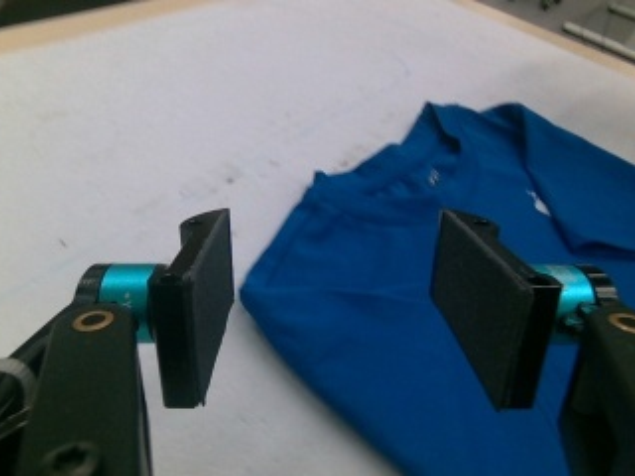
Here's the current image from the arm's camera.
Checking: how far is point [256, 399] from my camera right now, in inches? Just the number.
6.7

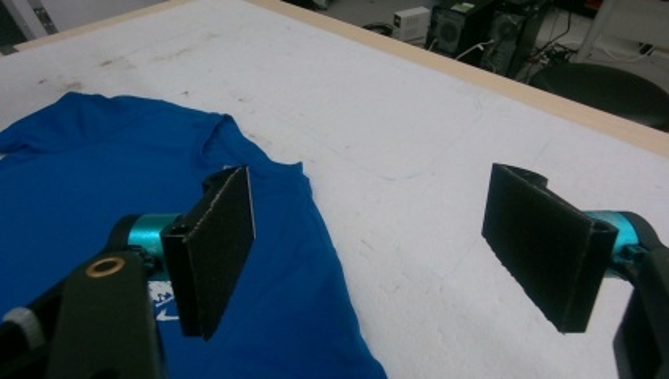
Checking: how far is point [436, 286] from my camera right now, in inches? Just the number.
9.3

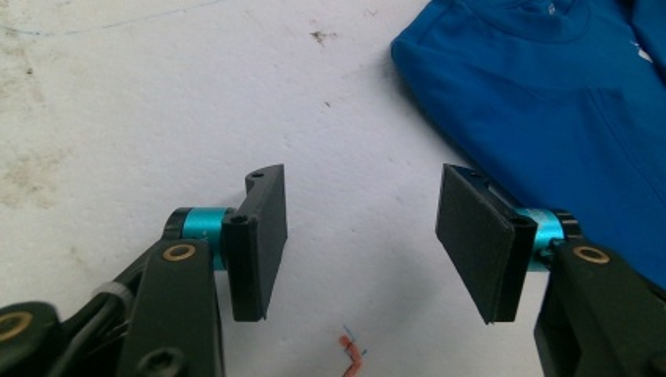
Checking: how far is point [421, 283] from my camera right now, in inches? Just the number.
4.4

